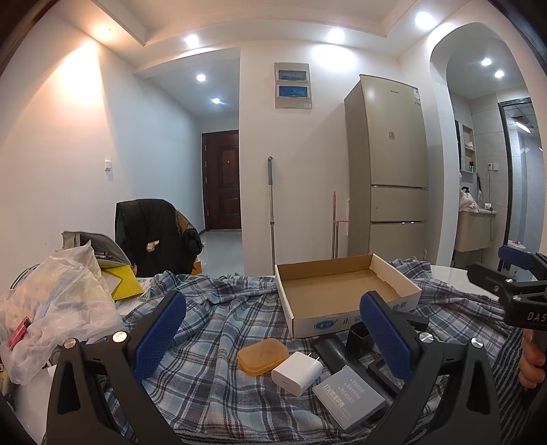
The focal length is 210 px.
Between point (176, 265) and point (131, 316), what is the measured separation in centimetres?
118.2

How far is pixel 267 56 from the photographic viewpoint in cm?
148.7

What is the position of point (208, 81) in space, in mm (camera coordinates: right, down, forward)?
(-898, -2054, 2260)

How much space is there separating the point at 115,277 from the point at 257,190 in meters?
1.472

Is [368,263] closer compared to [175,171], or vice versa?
[368,263]

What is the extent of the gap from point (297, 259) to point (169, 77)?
8.870ft

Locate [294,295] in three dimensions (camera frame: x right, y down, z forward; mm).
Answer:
(40, 124, 392)

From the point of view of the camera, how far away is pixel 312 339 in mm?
273

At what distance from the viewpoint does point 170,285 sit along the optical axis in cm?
40.5

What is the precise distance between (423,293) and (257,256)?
1600mm

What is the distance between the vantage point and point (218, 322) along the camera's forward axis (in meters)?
0.314

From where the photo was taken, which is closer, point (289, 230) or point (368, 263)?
point (368, 263)

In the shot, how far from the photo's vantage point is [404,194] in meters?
1.261

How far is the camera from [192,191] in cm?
376.5

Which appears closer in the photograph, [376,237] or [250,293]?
[250,293]

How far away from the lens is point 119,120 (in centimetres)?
148.7

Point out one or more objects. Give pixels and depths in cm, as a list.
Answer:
- open cardboard box (342, 290): 39.9 cm
- grey booklet (352, 396): 14.5 cm
- white charger (296, 372): 18.8 cm
- orange case (263, 356): 22.6 cm
- plaid cloth (212, 336): 28.3 cm

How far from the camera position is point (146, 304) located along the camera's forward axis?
12.17 inches
